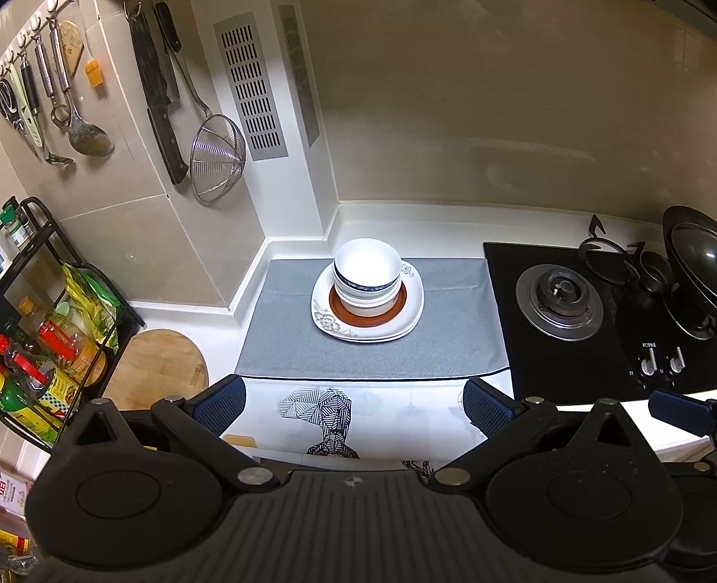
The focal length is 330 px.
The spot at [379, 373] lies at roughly 56.8cm from the camera.
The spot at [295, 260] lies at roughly 77.1cm from the camera.
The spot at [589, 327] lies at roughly 55.7cm from the camera.
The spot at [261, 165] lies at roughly 63.5cm from the camera.
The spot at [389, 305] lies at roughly 62.1cm from the camera.
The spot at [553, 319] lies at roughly 57.7cm from the camera.
